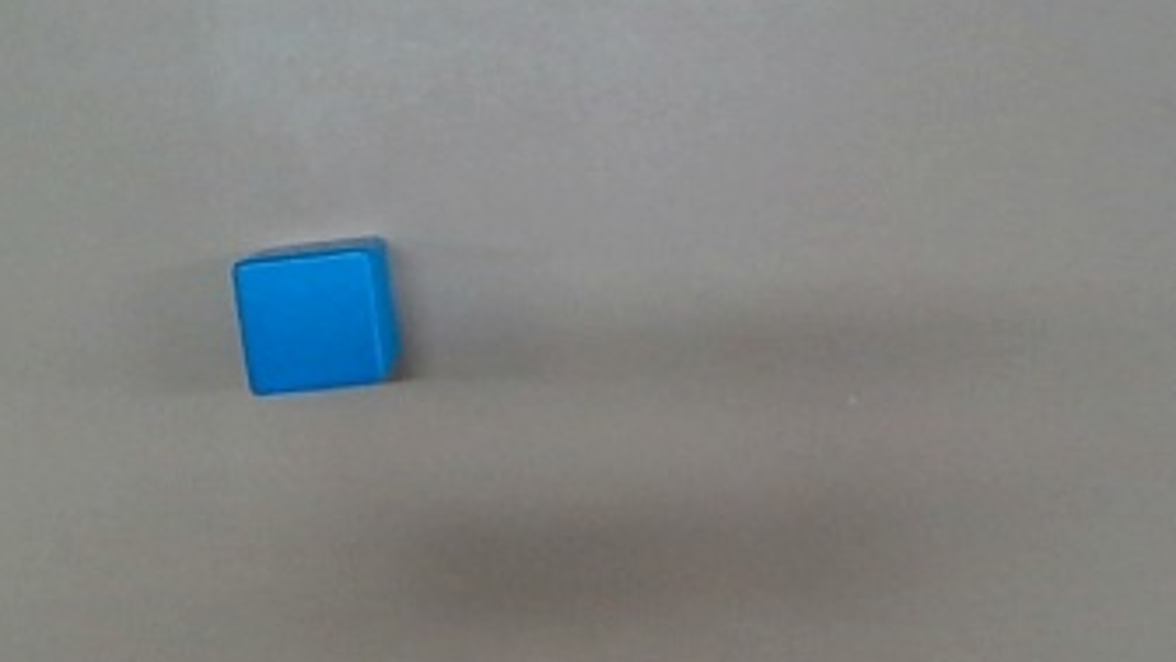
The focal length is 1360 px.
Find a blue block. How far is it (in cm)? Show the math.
Location: (316, 309)
Endpoints: (243, 327), (392, 308)
Apparent span = √((392 - 243)² + (327 - 308)²) = 150 px
Actual span ≈ 5.4 cm
Distance = focal length · actual span / apparent span = 1360 · 5.4 / 150 = 49.0 cm
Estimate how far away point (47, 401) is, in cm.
54.0
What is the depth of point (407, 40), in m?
0.52
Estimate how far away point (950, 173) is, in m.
0.53
